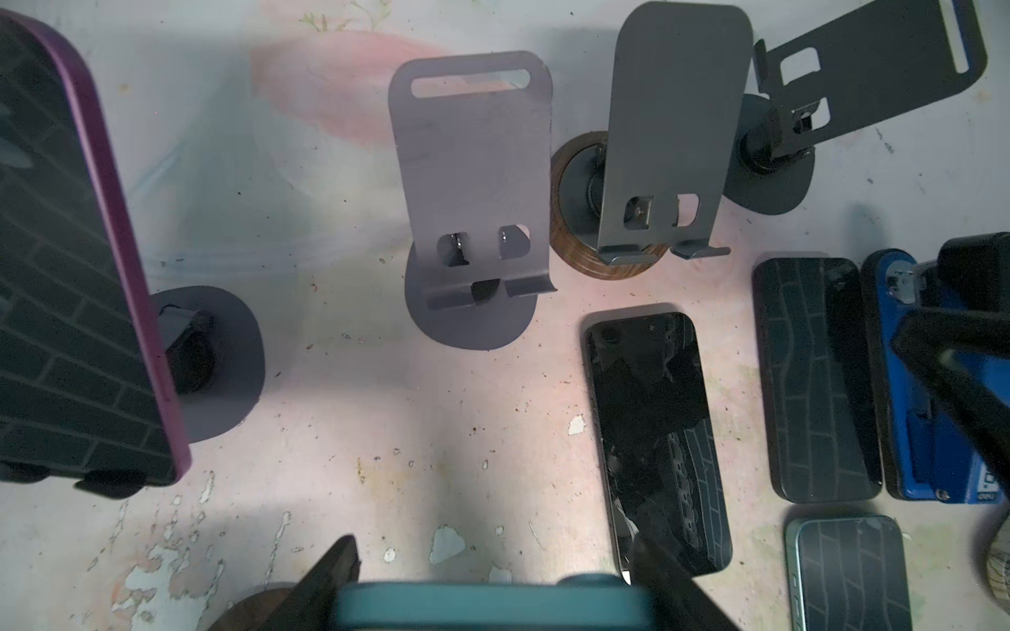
[request] Along the horizontal axis of the image, is the purple-edged phone left or right of the dark grey phone stand at (471,139)?
A. left B. right
[reply] A
[request] Direction in the image for moving the purple-edged phone to the dark grey phone stand at (471,139)? Choose up or down.
A. up B. down
[reply] A
[request] Is the dark grey phone stand at (471,139) thinner than 10 cm across?
A. Yes B. No
[reply] A
